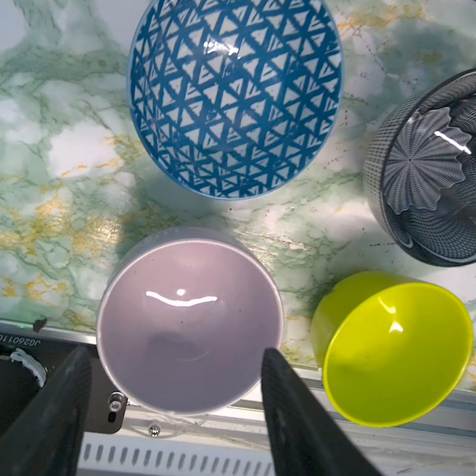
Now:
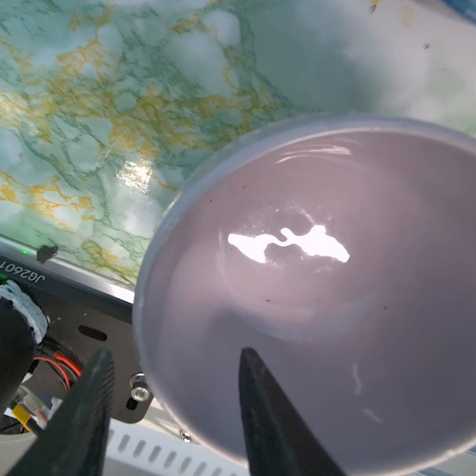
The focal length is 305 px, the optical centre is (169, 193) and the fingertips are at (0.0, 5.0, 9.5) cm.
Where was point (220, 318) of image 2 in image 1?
[153, 339]
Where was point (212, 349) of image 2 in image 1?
[152, 357]
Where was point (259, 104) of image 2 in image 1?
[153, 212]
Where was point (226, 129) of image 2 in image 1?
[139, 229]
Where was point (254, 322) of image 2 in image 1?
[174, 336]
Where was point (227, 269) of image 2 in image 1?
[150, 310]
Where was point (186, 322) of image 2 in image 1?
[132, 344]
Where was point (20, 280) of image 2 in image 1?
[24, 347]
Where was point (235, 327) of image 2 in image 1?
[162, 343]
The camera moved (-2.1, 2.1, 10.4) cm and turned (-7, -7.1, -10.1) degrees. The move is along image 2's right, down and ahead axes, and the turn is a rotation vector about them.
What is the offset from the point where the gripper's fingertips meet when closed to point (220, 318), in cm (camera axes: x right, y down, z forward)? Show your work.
Same point in image 1: (153, 339)
Lens distortion: small
With the camera's turn undone = (153, 339) rotated by (7, 7.1, 10.1) degrees = (170, 294)
Shift in x = 170 - 220 = -50 px
Pixels from centre = 170 - 169 = 1 px
Depth = (focal length * move right - pixels from centre * move ahead) / shift = (305 * (-2.1) - 1 * 10.4) / (-50) = (-640.5 - 10.4) / (-50) = -650.9 / (-50) = 13.0 cm
Right of the camera ≈ 2.2 cm
Down from the camera ≈ 5.0 cm
From the fingertips = (right, down, depth) - fingertips = (2.2, 5.0, 13.0) - (0.0, 5.0, 9.5) = (2.2, 0.0, 3.5) cm
Is that point where the fingertips would close? no
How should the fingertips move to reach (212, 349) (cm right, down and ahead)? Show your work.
Same point in image 1: (152, 357)
Lens distortion: small
With the camera's turn undone = (152, 357) rotated by (7, 7.1, 10.1) degrees = (166, 309)
Shift in x = 166 - 212 = -46 px
Pixels from centre = 166 - 169 = -3 px
Depth = (focal length * move right - pixels from centre * move ahead) / shift = (305 * (-2.1) - (-3) * 10.4) / (-46) = (-640.5 - (-31.2)) / (-46) = -609.3 / (-46) = 13.2 cm
Right of the camera ≈ 1.9 cm
Down from the camera ≈ 6.3 cm
From the fingertips = (right, down, depth) - fingertips = (1.9, 6.3, 13.2) - (0.0, 5.0, 9.5) = (1.9, 1.3, 3.7) cm
Is that point where the fingertips would close? no
